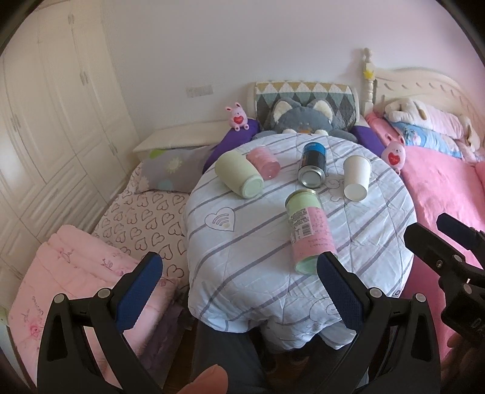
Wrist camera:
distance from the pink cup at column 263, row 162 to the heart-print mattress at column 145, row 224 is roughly 89.3 centimetres
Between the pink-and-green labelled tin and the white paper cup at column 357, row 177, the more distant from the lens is the white paper cup.
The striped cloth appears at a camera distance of 32.8 centimetres.
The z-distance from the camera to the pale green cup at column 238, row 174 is 38.8 centimetres.
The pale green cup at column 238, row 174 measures 7.3 centimetres across.
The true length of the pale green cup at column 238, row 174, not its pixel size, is 12.2 centimetres.
